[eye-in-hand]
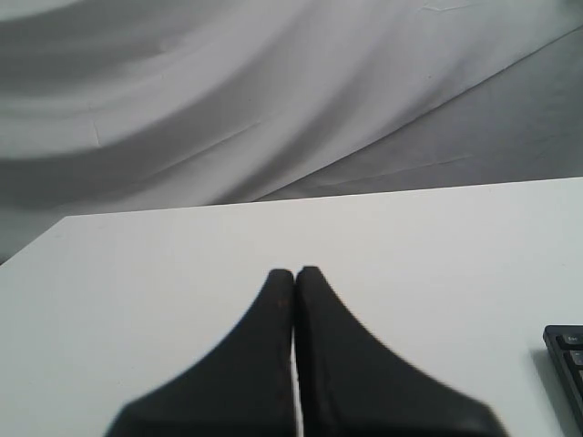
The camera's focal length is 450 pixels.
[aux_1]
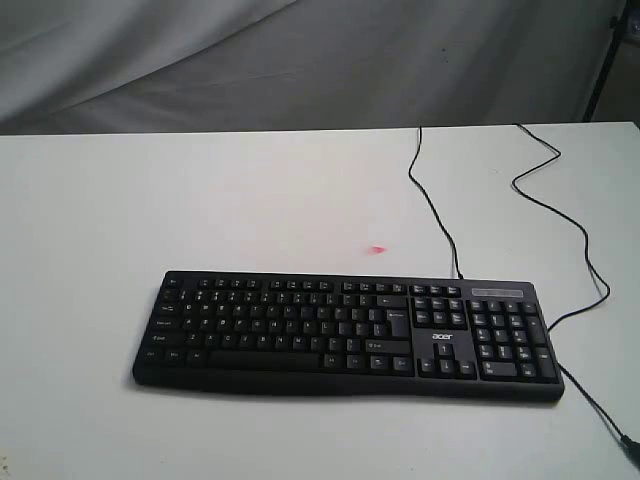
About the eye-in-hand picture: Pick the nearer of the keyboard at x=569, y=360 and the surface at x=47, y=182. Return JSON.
{"answer": "keyboard at x=569, y=360"}
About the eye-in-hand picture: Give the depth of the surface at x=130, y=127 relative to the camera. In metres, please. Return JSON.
{"answer_m": 1.11}
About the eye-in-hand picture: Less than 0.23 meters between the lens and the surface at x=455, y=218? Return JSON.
{"answer": false}
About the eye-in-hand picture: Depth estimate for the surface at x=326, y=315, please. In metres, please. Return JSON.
{"answer_m": 0.09}
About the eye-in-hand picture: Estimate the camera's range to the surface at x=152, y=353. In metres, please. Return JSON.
{"answer_m": 0.41}
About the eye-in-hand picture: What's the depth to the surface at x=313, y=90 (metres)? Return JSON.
{"answer_m": 1.08}
